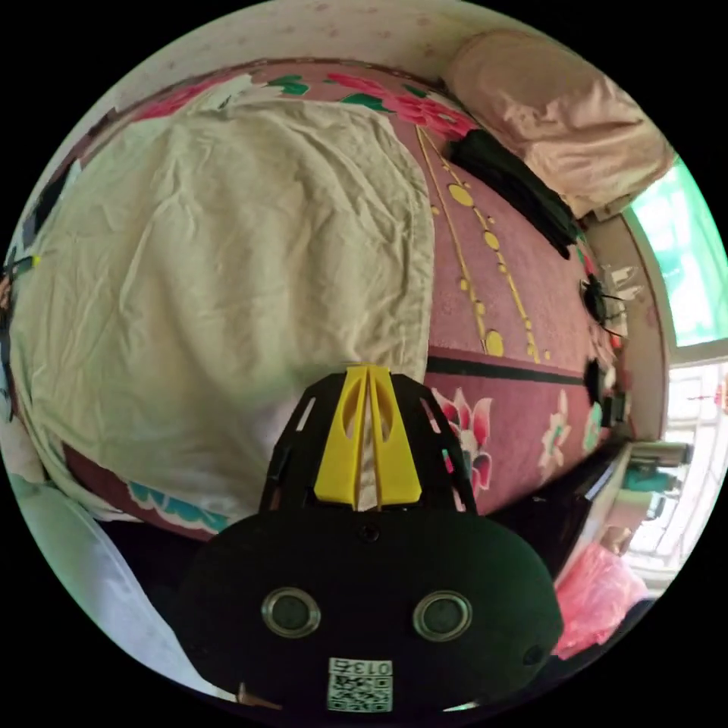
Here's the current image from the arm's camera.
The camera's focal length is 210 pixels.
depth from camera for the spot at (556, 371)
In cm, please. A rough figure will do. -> 32 centimeters
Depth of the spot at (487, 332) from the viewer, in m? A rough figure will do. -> 0.27 meters
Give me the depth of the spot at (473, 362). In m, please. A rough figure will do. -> 0.26 meters
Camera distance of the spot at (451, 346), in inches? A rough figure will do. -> 10 inches
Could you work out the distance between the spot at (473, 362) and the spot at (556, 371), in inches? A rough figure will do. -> 10 inches
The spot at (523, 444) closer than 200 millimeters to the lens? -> nope
